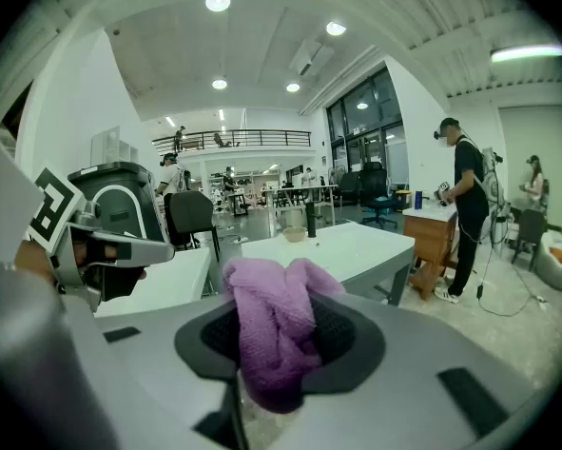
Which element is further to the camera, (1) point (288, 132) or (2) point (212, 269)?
(1) point (288, 132)

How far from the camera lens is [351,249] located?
51.4cm

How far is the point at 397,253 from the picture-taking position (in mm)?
440

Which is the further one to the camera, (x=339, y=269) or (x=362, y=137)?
(x=362, y=137)

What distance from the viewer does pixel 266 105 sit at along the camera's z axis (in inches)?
190.25

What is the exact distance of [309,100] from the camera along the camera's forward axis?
476.6 cm

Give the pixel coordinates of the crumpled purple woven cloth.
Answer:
(275, 328)

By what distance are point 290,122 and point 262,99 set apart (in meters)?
1.572

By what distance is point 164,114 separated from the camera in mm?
3692

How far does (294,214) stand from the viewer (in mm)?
2202

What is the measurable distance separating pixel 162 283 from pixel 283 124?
6.851 m

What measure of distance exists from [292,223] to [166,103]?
6.291 metres

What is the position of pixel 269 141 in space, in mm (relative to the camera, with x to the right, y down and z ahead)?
(-468, -3424, 5267)

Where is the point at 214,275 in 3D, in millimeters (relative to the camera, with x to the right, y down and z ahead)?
(-594, 458, 1181)

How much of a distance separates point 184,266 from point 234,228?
7.806ft

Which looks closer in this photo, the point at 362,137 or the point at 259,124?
the point at 362,137

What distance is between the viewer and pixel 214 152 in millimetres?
4568

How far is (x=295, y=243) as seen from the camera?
24.19 inches
